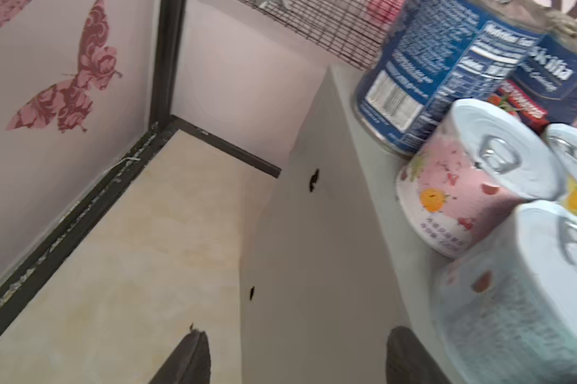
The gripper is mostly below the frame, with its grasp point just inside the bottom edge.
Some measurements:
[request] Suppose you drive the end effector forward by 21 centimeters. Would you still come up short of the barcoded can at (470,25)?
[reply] no
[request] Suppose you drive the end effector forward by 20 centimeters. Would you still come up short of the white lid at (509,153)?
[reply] no
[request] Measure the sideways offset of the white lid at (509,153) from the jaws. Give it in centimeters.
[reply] Roughly 12.4 centimeters right.
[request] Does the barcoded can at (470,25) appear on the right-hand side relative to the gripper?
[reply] yes
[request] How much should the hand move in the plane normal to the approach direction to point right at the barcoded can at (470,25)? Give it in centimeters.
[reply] Go 10.2 centimeters right and 5.3 centimeters up.
